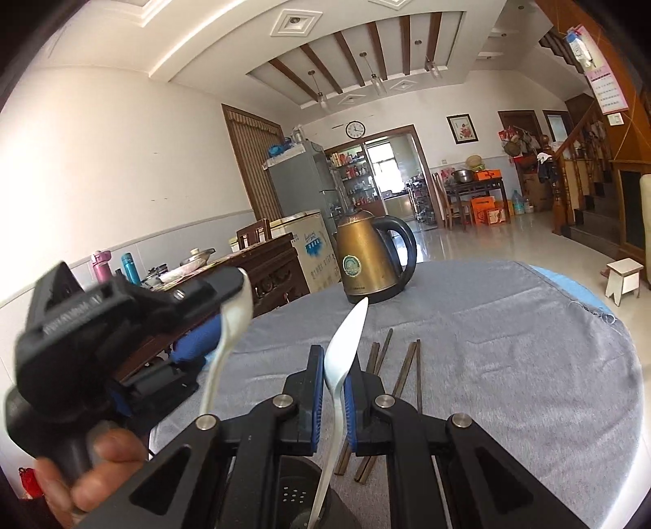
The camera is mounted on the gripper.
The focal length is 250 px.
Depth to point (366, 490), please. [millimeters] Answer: 175 mm
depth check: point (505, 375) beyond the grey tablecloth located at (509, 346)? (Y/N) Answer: N
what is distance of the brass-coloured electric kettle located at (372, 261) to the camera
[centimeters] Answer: 56.6 cm
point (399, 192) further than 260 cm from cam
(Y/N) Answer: Y
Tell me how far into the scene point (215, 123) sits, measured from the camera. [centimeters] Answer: 207.9 cm
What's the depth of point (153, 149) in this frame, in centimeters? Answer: 135.8 cm
